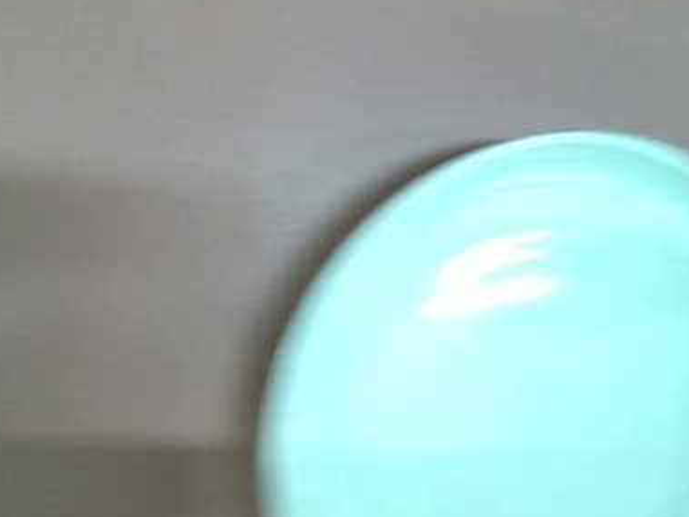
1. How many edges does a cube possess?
A cube possesses twelve edges.
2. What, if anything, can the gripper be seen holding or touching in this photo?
Nothing visible
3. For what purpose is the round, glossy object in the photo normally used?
Serving or holding food
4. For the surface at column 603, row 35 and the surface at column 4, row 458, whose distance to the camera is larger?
the surface at column 603, row 35
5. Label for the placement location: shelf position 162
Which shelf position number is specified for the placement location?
Shelf position 162
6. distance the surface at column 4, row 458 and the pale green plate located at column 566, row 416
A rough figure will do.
~7 inches
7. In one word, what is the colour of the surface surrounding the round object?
Grey
